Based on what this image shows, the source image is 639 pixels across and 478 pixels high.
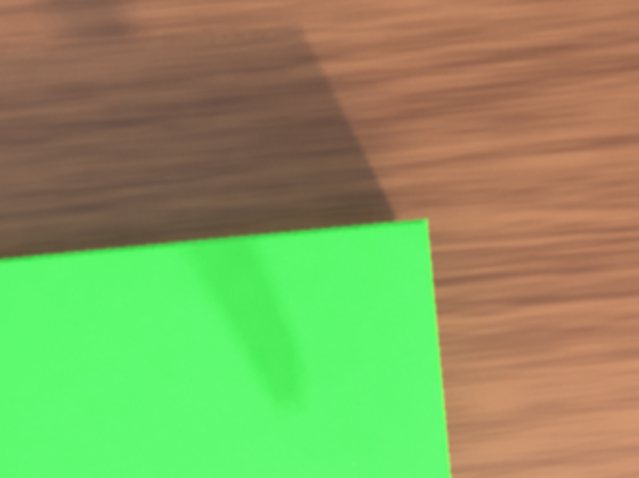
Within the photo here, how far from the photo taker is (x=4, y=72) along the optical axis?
18.8 centimetres

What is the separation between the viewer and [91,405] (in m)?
0.166

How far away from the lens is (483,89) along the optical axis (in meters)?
0.200

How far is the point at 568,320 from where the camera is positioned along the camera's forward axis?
0.659 feet

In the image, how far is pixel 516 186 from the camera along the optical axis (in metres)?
0.200

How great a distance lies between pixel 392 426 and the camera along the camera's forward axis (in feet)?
0.565
